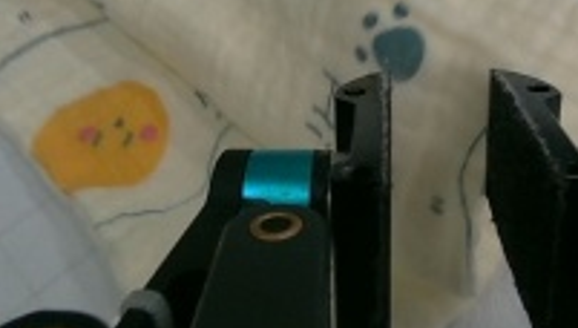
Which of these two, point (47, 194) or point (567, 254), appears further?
point (47, 194)

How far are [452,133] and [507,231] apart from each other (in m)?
0.031

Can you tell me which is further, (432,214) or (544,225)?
(432,214)

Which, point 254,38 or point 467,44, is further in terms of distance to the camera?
point 254,38

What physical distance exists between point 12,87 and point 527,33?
0.471 feet

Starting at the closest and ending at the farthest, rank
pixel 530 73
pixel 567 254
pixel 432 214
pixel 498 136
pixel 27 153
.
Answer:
pixel 567 254, pixel 498 136, pixel 432 214, pixel 530 73, pixel 27 153

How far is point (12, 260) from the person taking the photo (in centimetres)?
15.5

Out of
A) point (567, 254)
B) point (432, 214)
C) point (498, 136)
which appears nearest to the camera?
point (567, 254)

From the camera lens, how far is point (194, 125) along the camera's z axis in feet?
0.554

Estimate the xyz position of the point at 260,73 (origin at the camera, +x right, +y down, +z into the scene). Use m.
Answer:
(-0.006, -0.021, 0.148)

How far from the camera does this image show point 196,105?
0.563ft

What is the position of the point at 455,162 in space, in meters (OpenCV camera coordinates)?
(0.031, 0.000, 0.115)

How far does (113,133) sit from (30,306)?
4.6 cm

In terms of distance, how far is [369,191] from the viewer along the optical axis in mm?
75

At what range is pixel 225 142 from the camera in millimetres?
163

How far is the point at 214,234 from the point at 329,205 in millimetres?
14

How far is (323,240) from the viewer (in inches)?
2.61

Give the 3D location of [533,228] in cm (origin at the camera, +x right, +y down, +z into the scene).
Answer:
(3.2, 0.8, 7.8)

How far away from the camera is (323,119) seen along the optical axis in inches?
5.30

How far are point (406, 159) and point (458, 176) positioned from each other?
0.010 m

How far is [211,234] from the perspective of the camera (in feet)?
0.243

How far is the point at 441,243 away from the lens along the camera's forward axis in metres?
0.120
